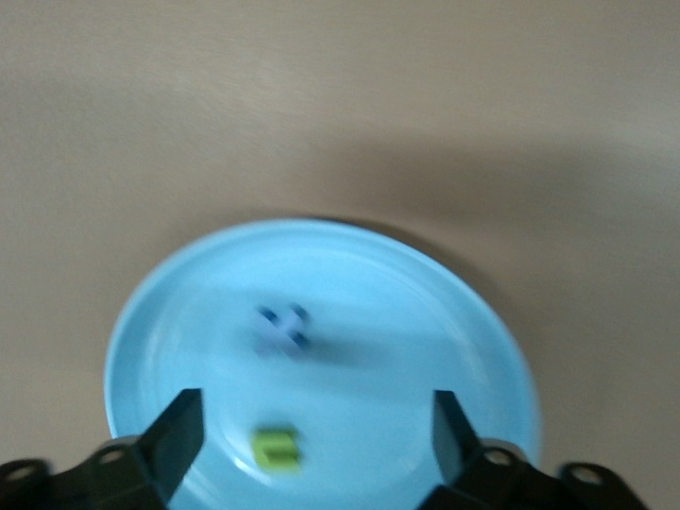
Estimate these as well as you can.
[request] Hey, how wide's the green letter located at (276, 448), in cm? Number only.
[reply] 2.4
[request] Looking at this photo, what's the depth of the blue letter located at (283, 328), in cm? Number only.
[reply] 19.8
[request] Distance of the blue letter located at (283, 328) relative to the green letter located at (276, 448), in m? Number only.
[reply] 0.066
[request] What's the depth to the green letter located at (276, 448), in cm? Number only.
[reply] 21.1
